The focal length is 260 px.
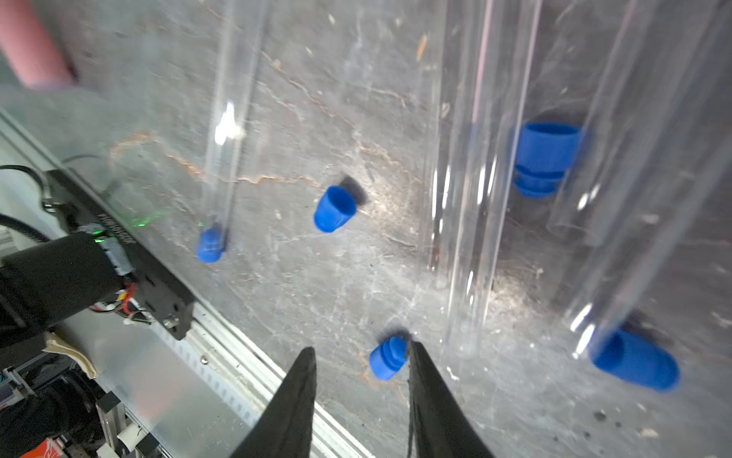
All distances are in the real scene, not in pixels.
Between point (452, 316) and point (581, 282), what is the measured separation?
0.053 m

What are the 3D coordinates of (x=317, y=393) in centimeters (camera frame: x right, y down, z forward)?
(-3.3, 12.4, 19.9)

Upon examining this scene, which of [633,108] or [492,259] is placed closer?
[633,108]

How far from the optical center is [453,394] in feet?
0.465

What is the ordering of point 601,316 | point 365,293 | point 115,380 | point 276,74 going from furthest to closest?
point 115,380
point 365,293
point 276,74
point 601,316

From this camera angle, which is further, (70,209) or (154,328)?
(154,328)

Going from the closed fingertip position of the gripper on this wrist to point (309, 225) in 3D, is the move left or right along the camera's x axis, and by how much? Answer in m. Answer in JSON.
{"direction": "left", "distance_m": 0.029}

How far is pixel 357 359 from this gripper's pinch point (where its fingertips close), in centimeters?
7.8

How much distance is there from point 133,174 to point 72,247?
0.084 m

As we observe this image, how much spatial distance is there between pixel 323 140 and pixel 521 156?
0.268 feet

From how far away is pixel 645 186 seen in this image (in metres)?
0.080

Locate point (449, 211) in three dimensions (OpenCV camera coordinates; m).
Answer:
(0.038, -0.004, 0.109)

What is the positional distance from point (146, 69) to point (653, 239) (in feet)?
0.839

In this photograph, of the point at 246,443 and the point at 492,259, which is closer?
the point at 246,443

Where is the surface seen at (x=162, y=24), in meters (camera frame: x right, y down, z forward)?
(-0.107, -0.099, 0.139)

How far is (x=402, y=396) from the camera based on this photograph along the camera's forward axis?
16.0 centimetres

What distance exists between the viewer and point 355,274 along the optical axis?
0.142 m

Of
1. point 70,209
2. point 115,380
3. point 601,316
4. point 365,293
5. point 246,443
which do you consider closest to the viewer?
point 246,443

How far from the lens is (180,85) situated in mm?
149

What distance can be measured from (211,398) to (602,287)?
1.213 ft

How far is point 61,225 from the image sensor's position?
0.265 meters

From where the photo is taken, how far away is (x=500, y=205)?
0.099 metres

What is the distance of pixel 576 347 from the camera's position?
10.6 cm

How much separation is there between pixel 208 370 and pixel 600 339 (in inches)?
12.84

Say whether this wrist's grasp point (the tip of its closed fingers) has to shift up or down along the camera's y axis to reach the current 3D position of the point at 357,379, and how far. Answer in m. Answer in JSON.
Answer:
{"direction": "down", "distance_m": 0.048}

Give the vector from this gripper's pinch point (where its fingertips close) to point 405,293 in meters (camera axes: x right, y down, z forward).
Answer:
(0.023, -0.016, 0.037)

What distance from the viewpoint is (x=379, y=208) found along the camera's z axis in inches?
4.79
